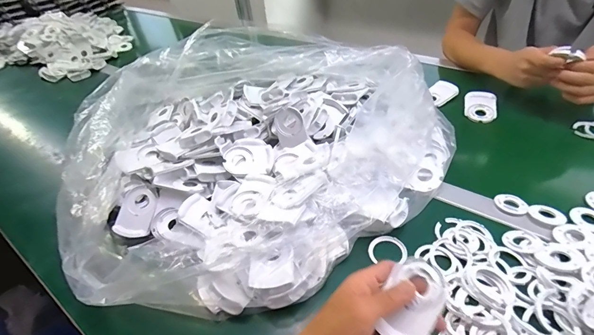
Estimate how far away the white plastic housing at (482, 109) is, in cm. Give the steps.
Endpoints: (464, 107), (497, 107)
Physical size ≈ 6.8 cm
Apparent size = 497 − 464 = 33 px
Focal length ≈ 330 px
Distance = focal length × physical size / apparent size = 330 × 6.8 / 33 = 68.0 cm
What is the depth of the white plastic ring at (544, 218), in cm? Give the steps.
Endpoints: (528, 208), (566, 222)
Physical size ≈ 5.8 cm
Apparent size = √((566 − 528)² + (222 − 208)²) = 40 px
Distance = focal length × physical size / apparent size = 330 × 5.8 / 40 = 47.9 cm
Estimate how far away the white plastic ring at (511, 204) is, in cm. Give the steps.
Endpoints: (493, 198), (528, 210)
Physical size ≈ 5.5 cm
Apparent size = √((528 − 493)² + (210 − 198)²) = 37 px
Distance = focal length × physical size / apparent size = 330 × 5.5 / 37 = 49.1 cm
